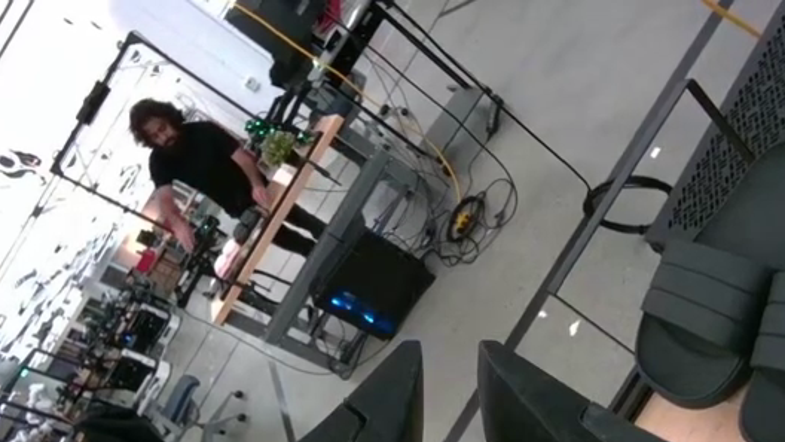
How much does the wrist need to advance for the fingertips to be even with the black slide @ (761, 237)?
26.4 centimetres
Relative to my gripper, is the black slide @ (761, 237) on the left or the right?
Right
Distance, please: fingertips to the wide black strap @ (705, 296).
33.4 centimetres
